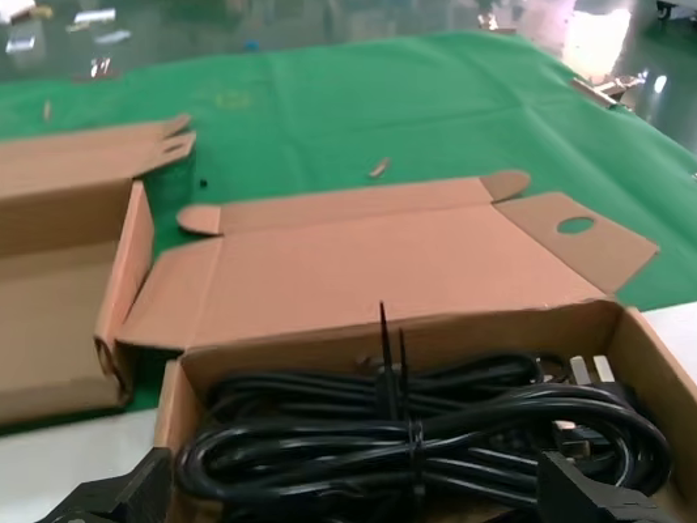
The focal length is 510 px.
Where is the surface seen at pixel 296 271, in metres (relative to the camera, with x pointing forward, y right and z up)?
(0.350, -0.036, -0.007)

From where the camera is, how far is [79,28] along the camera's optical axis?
321.0 cm

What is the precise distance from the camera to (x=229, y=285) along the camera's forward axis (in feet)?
1.110

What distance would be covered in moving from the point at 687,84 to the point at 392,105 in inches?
99.00

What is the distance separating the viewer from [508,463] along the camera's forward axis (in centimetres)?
21.5

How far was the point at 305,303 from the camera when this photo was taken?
1.006ft

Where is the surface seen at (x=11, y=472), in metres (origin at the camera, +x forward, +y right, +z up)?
(0.273, -0.184, -0.116)

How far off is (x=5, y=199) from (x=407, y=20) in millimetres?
3291

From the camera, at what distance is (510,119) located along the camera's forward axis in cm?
56.9

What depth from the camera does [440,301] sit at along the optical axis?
29.7cm

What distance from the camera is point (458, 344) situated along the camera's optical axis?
28.6 cm

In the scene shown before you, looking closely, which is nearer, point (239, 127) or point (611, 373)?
point (611, 373)

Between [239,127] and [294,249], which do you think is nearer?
[294,249]

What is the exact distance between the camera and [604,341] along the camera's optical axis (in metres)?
0.294

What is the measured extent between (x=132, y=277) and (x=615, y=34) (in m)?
3.414

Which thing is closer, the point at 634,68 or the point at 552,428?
the point at 552,428

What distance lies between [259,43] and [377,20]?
32.87 inches
